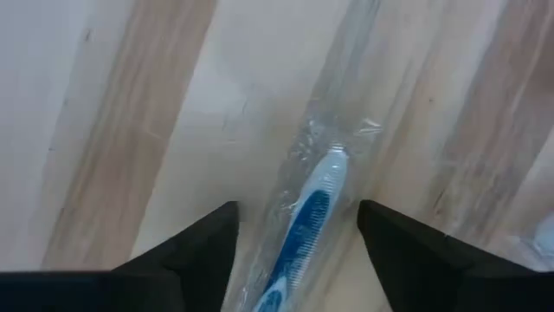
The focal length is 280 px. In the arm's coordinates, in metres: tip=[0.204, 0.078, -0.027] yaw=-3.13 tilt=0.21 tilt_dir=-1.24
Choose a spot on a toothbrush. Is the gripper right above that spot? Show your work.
Toothbrush: at (322, 189)
Spot straight below the gripper: (304, 207)
Error right in the picture ≈ 0.006 m
Error up in the picture ≈ 0.010 m
Picture right, in the arm's axes = (cos(yaw), sin(yaw)) = (cos(-3.13), sin(-3.13)) = (-1.000, -0.012)
Picture up, in the arm's axes = (-sin(yaw), cos(yaw)) = (0.012, -1.000)
Move = error right × picture right + error up × picture up = 0.006 × (-1.000, -0.012) + 0.010 × (0.012, -1.000) = (-0.006, -0.010) m
Goal = tip + move = (0.204, 0.078) + (-0.006, -0.010) = (0.198, 0.068) m
Length of the move = √((-0.006)² + (-0.010)²) = 0.012 m
Lined up (within 0.02 m)? 0.012 < 0.02, so yes
